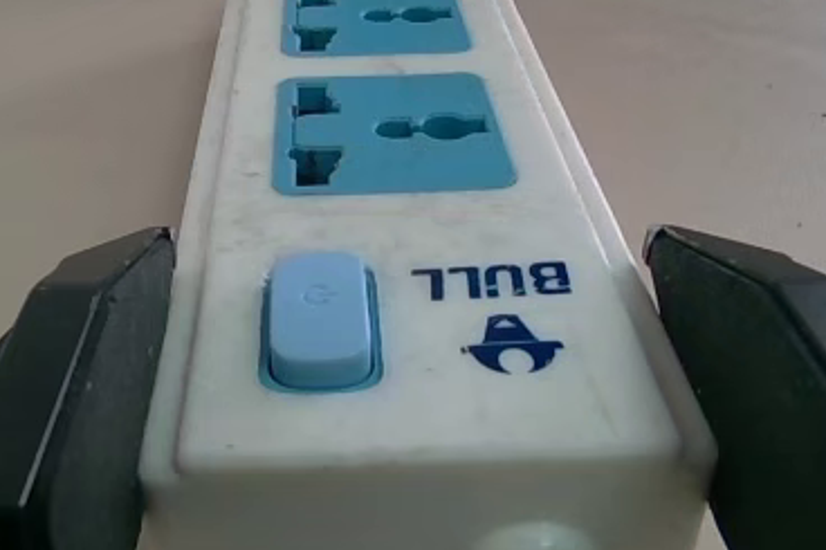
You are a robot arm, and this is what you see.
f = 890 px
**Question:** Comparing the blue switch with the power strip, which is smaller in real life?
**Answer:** the blue switch

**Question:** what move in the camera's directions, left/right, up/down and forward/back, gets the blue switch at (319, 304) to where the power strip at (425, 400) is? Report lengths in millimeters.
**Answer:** 11 mm right, 9 mm down, 8 mm back

